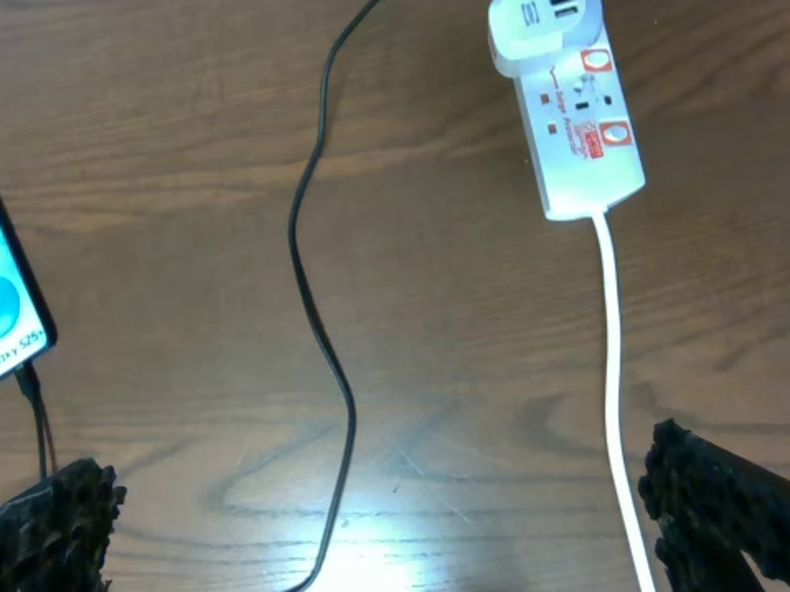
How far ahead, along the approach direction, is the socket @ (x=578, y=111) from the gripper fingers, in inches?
12.1
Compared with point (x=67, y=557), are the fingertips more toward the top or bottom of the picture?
top
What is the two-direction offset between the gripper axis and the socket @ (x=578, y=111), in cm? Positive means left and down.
-14.6, -3.3
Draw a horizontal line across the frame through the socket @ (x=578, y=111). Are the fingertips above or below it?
below
